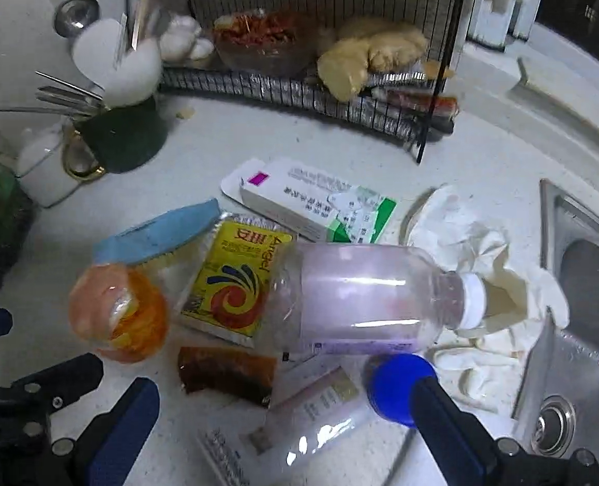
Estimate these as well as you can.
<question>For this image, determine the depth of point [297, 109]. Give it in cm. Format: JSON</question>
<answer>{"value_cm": 33.5}</answer>
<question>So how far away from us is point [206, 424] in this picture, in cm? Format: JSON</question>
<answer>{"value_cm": 17.7}</answer>
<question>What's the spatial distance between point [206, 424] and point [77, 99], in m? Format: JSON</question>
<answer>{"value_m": 0.338}</answer>
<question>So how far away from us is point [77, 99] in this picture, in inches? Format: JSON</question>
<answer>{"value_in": 9.8}</answer>
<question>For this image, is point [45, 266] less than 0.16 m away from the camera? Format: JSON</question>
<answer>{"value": false}</answer>
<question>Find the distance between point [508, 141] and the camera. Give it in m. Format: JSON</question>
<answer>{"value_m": 0.309}</answer>
